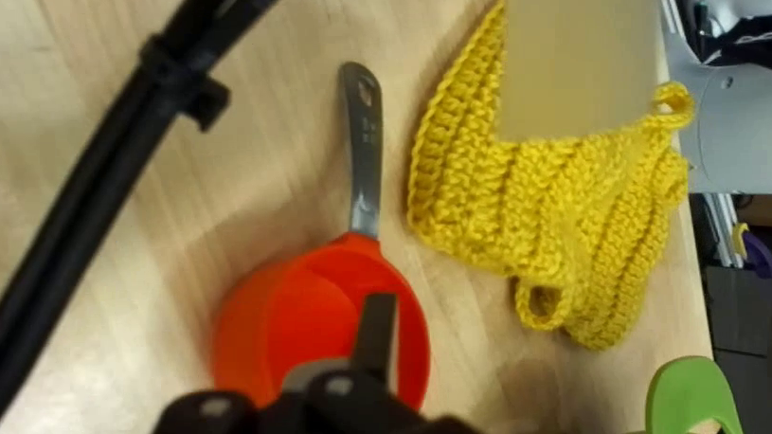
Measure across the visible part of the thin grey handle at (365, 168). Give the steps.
Actual size ≈ 6.9 cm
Edge pixels: (359, 64), (370, 236)
Size in the image = √((370 - 359)² + (236 - 64)²) = 172 px
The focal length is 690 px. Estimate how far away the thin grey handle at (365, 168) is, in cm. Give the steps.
Depth = focal length · actual size / size in the image = 690 · 6.9 / 172 = 27.7 cm
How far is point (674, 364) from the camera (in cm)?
33.2
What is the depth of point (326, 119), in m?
0.272
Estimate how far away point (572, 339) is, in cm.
38.7
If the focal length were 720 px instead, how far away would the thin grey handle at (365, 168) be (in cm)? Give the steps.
Depth = focal length · actual size / size in the image = 720 · 6.9 / 172 = 28.9 cm
